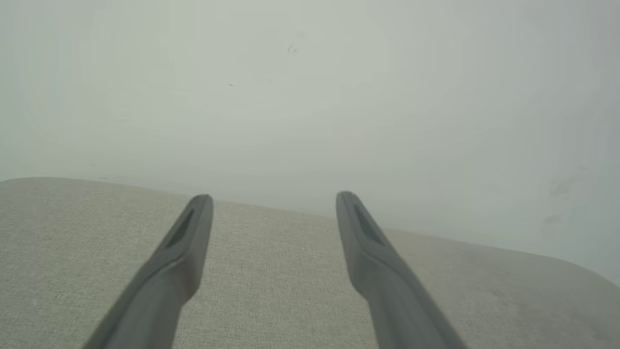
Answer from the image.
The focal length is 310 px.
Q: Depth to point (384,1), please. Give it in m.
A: 0.600 m or so.
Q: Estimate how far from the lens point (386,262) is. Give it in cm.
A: Depth: 7.6 cm.
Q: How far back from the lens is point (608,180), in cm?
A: Maybe 81.3 cm.
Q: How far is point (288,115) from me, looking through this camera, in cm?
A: I'd say 65.6 cm.
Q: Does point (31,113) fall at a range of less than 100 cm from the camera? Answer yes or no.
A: yes
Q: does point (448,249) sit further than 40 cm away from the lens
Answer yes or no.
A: yes
